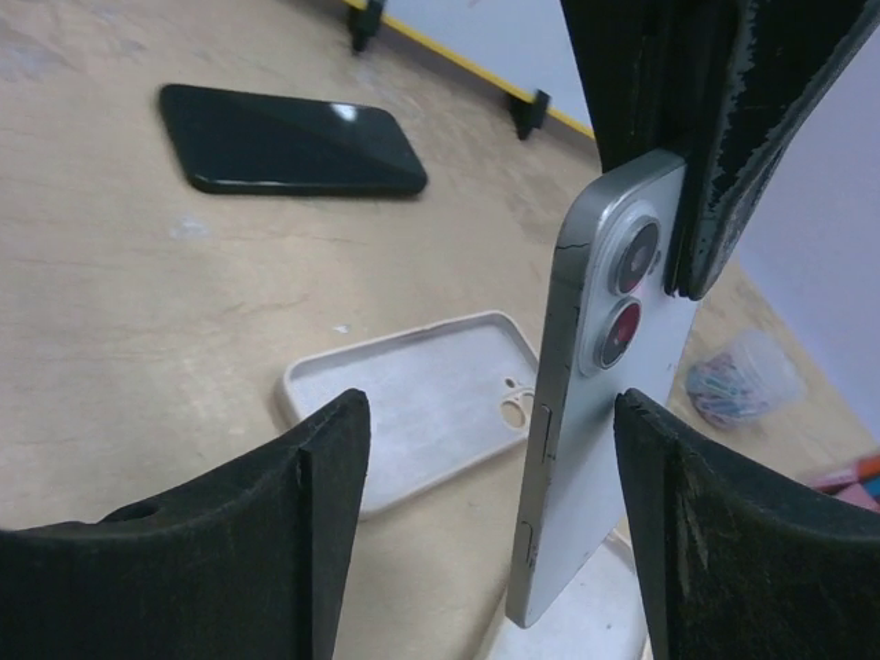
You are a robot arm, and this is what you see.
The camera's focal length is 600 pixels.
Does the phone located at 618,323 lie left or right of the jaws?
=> right
